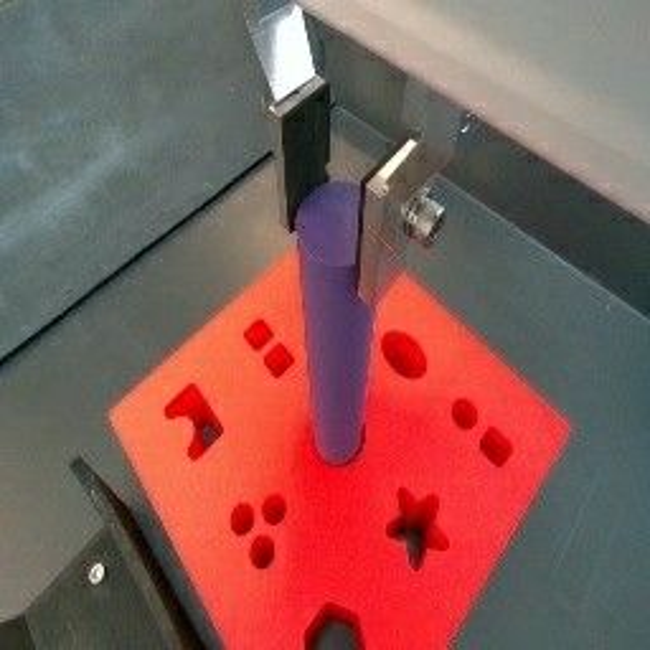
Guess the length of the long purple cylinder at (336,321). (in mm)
Estimated 139 mm.
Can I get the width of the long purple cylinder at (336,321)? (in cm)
Looks like 3 cm.
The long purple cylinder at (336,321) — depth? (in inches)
Depth: 6 in.
